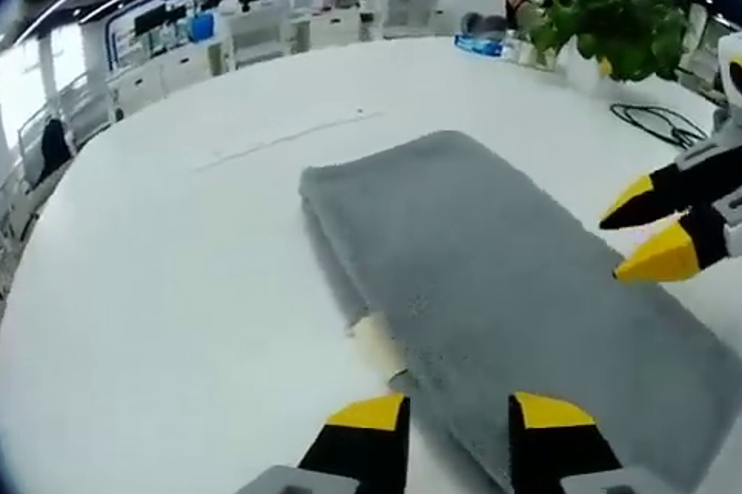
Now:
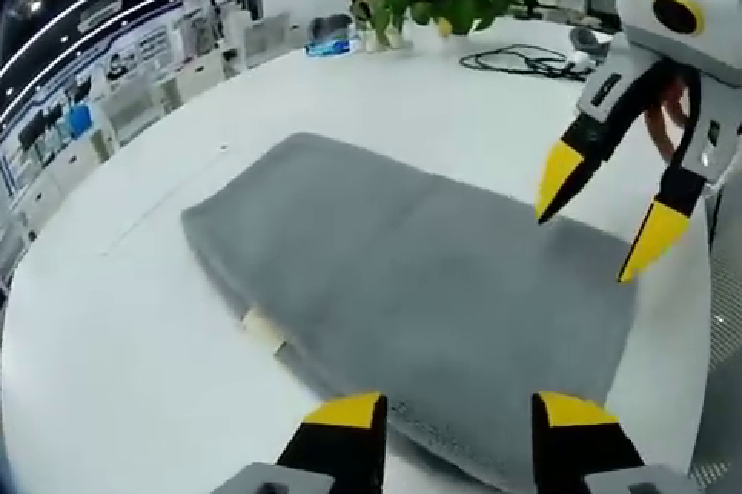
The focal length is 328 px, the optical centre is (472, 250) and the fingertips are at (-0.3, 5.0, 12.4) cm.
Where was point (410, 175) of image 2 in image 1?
[556, 212]
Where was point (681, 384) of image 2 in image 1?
out of view
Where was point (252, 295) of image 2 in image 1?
[369, 290]
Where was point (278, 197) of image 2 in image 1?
[420, 191]
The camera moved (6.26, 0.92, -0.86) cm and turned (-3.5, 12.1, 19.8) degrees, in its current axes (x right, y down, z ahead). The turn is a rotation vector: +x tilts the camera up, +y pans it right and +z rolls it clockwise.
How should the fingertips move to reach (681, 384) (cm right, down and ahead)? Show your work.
Same point in image 1: out of view, so can't triangulate
Estimated depth ≈ 15.9 cm
Right of the camera ≈ 12.9 cm
Down from the camera ≈ 8.3 cm
From the fingertips = (right, down, depth) - fingertips = (12.9, 8.3, 15.9) - (-0.3, 5.0, 12.4) = (13.2, 3.3, 3.5) cm
Would the fingertips close on that exact spot? no
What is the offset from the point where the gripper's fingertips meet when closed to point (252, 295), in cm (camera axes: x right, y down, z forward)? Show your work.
Same point in image 1: (369, 290)
Lens distortion: too large to triangulate
Estimated depth ≈ 19.2 cm
Right of the camera ≈ -15.6 cm
Down from the camera ≈ 3.2 cm
From the fingertips = (right, down, depth) - fingertips = (-15.6, 3.2, 19.2) - (-0.3, 5.0, 12.4) = (-15.3, -1.8, 6.8) cm
Would the fingertips close on that exact spot? no
